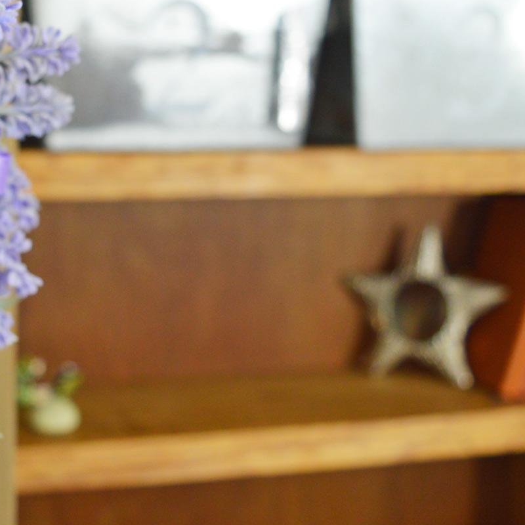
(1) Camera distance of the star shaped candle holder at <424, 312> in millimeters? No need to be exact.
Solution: 1257 mm
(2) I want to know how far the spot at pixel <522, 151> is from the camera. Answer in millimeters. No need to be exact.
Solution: 1103 mm
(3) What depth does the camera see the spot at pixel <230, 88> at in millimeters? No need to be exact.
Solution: 1057 mm
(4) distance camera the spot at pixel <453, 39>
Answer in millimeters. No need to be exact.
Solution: 1107 mm
